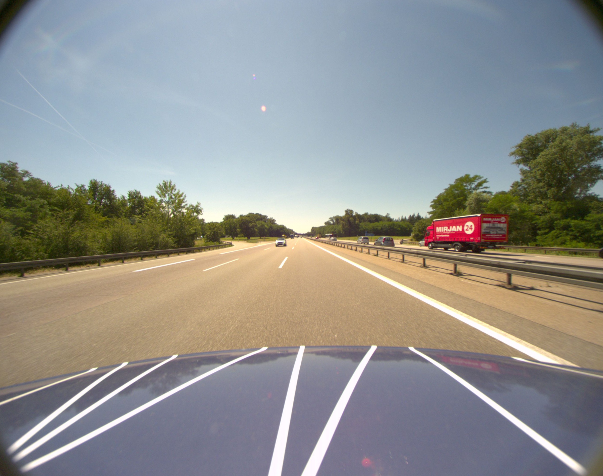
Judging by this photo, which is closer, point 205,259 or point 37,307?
point 37,307

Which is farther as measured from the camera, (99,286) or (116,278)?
(116,278)

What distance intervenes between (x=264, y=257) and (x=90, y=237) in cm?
1457

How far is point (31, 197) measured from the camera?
80.3 feet

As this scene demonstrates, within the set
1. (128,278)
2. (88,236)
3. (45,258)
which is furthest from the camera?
(88,236)

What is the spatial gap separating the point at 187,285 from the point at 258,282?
2.70 m

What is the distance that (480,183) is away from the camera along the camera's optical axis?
50.9 metres

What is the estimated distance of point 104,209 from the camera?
41.3 metres

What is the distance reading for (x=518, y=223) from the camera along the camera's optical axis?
1733 centimetres

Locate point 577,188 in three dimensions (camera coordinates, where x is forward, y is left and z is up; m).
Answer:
(51.48, -66.76, 12.58)

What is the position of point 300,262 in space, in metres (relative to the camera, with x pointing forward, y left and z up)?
(13.68, 0.15, -1.42)

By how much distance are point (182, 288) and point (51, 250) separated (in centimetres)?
1261

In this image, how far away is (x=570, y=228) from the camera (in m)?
48.7

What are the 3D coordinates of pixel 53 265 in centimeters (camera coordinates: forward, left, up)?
(1147, 1351, -133)

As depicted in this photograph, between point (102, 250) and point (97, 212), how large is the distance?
30453mm

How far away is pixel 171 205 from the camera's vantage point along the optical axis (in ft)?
103

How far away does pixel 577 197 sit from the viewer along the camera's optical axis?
2031 inches

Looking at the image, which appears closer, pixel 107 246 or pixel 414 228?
pixel 107 246

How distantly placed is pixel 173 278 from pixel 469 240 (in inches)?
980

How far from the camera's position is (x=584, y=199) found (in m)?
49.3

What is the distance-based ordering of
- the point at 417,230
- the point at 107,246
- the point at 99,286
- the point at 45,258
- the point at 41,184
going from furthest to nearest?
the point at 417,230 > the point at 41,184 > the point at 107,246 > the point at 45,258 > the point at 99,286

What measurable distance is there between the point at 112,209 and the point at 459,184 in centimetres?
7792

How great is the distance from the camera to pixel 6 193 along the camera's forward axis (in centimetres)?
2182
